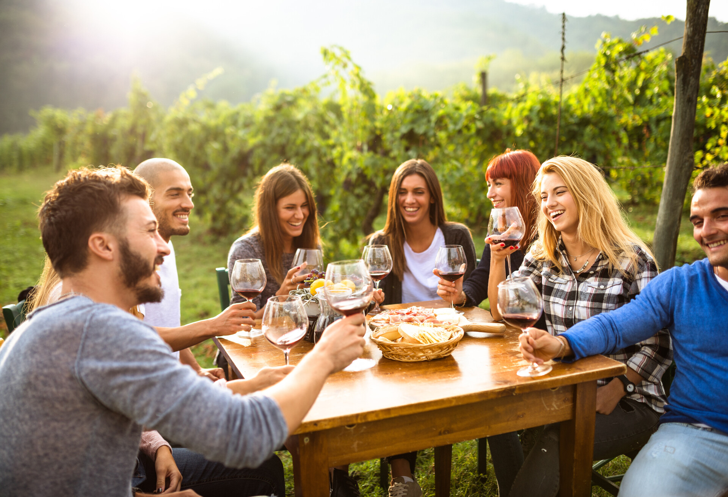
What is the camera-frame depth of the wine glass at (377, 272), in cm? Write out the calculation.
Edge pixels: (365, 246), (379, 310)
Actual size across the line of sight ~ 31.4 cm
Apparent size = sqrt((379 - 365)**2 + (310 - 246)**2) = 66 px
Focal length ~ 480 px
Distance = focal length * actual size / apparent size = 480 * 31.4 / 66 = 228.4 cm
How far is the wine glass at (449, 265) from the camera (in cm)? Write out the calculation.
Edge pixels: (452, 245), (452, 282)
Actual size across the line of sight ~ 16.8 cm
Apparent size = 282 - 245 = 37 px
Distance = focal length * actual size / apparent size = 480 * 16.8 / 37 = 217.9 cm
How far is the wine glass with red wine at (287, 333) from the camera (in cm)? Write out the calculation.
Edge pixels: (301, 299), (285, 364)
Actual size across the line of sight ~ 21.0 cm
Apparent size = sqrt((301 - 285)**2 + (364 - 299)**2) = 67 px
Distance = focal length * actual size / apparent size = 480 * 21.0 / 67 = 150.4 cm
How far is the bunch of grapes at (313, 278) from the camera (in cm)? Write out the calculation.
Edge pixels: (303, 283), (324, 271)
Actual size across the line of sight ~ 11.2 cm
Apparent size = sqrt((324 - 303)**2 + (283 - 271)**2) = 24 px
Distance = focal length * actual size / apparent size = 480 * 11.2 / 24 = 224.0 cm
